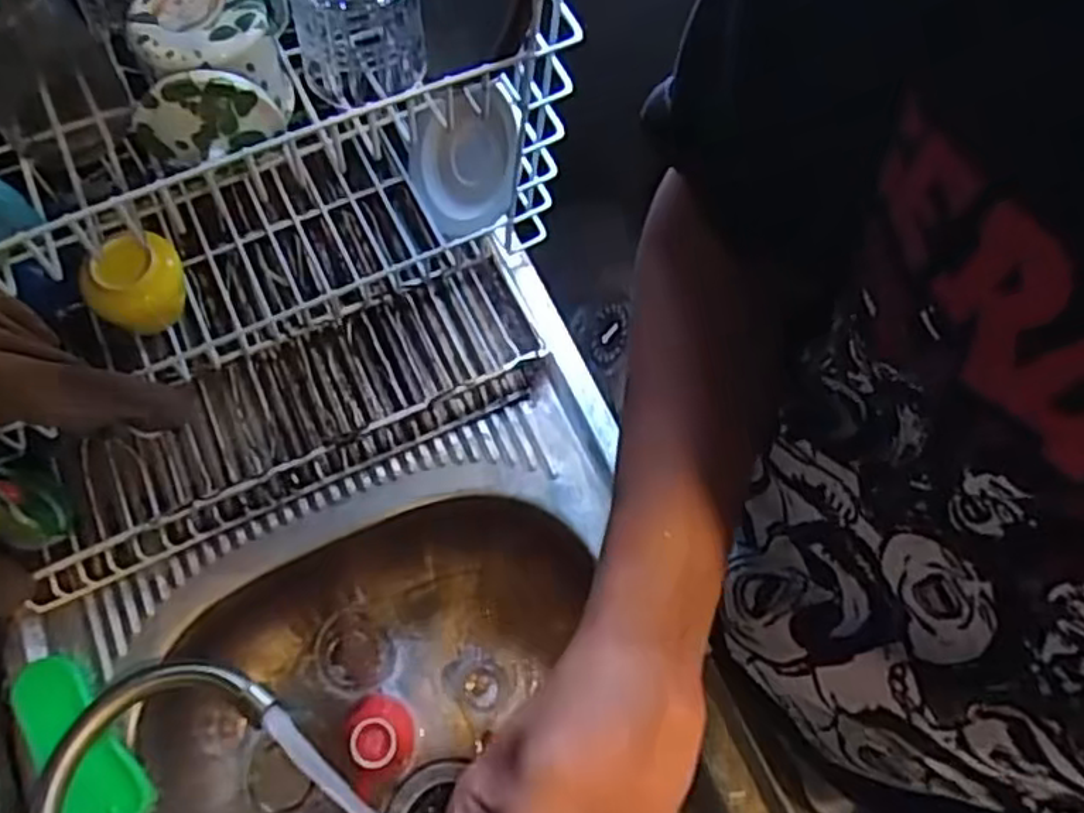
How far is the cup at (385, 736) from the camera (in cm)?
67.5
